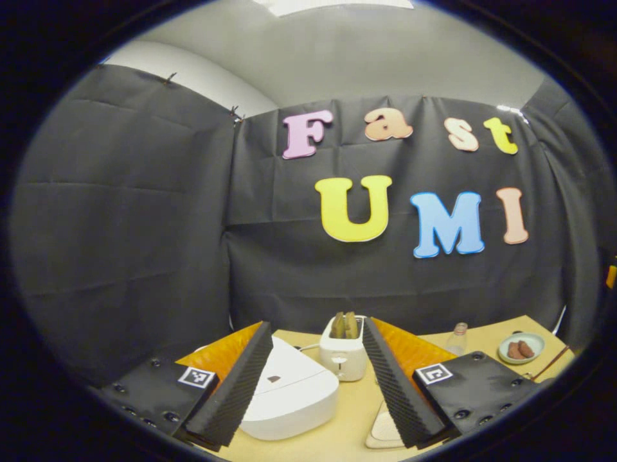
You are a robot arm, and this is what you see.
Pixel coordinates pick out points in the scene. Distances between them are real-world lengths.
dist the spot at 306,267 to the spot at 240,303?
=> 38.3 centimeters
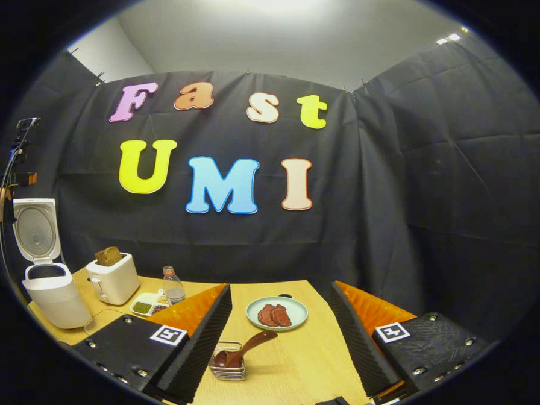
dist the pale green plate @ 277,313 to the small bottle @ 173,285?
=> 31.8 centimeters
